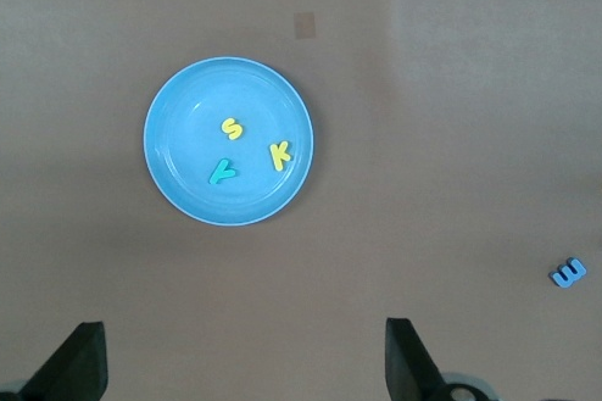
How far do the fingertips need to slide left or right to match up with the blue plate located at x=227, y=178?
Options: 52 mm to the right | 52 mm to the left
52 mm to the left
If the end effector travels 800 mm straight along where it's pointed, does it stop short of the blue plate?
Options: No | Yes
No
